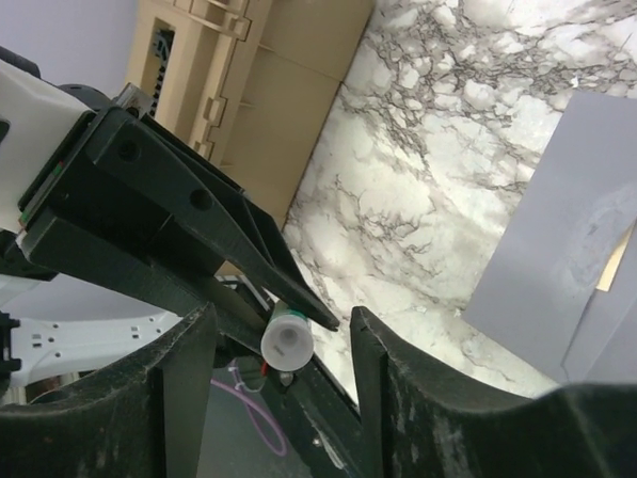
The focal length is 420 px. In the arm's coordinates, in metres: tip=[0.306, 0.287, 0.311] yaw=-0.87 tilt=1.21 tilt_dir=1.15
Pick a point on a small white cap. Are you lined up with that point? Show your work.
Small white cap: pixel (287, 347)
Spot straight below the gripper: (570, 310)
Offset right in the picture ~ -0.012 m
Offset up in the picture ~ -0.012 m
Picture right, in the arm's axes = (cos(yaw), sin(yaw)) = (cos(-0.87), sin(-0.87)) = (0.645, -0.764)
Picture up, in the arm's axes = (-sin(yaw), cos(yaw)) = (0.764, 0.645)
Move = offset right * picture right + offset up * picture up = -0.012 * (0.645, -0.764) + (-0.012) * (0.764, 0.645) = (-0.017, 0.001) m
Target = tip + move = (0.306, 0.287) + (-0.017, 0.001) = (0.289, 0.288) m
Length of the move = sqrt((-0.017)**2 + 0.001**2) = 0.017 m
Lined up (within 0.02 m)? 0.017 < 0.02, so yes
